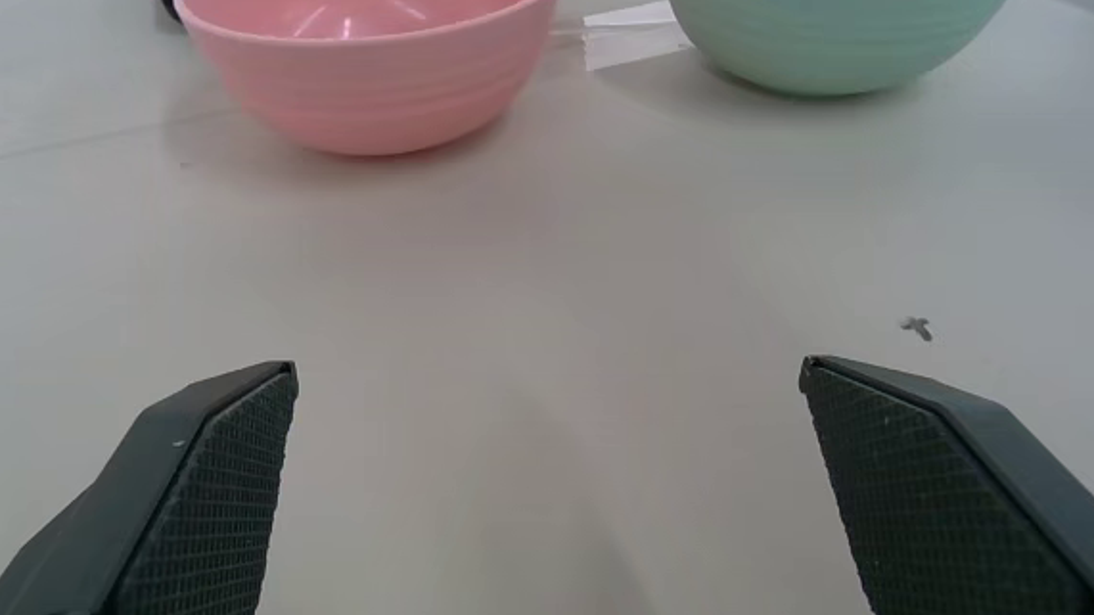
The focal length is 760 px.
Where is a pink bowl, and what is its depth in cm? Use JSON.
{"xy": [340, 14], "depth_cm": 34.2}
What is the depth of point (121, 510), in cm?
6.4
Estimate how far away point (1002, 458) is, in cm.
6.8
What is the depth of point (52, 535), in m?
0.062
